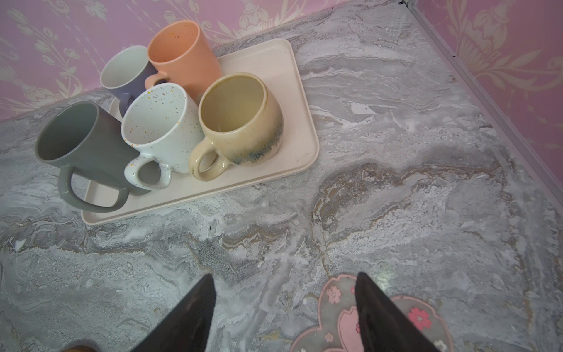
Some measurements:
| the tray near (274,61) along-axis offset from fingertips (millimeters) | 359 |
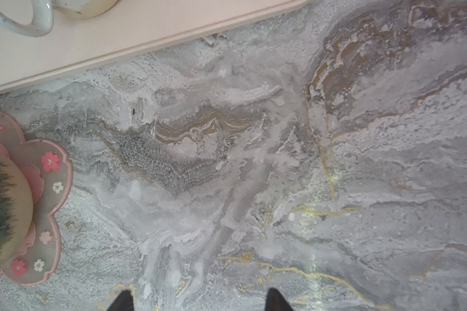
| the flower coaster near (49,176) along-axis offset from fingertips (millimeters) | 131 |
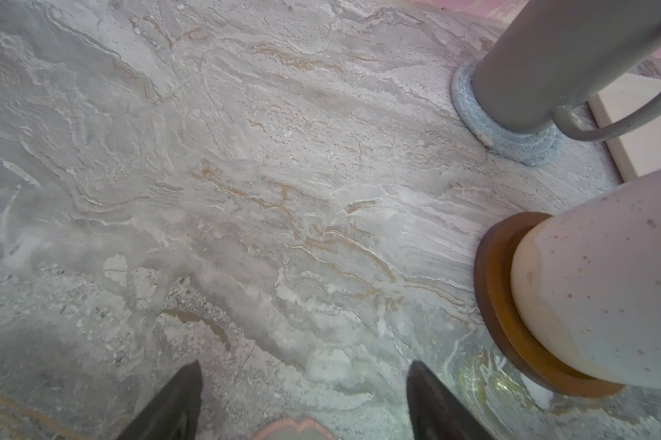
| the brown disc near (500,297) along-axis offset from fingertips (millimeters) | 79 |
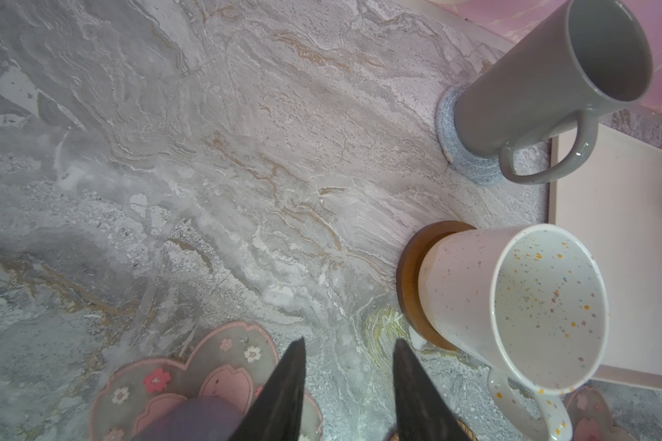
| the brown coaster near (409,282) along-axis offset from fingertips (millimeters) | 115 |
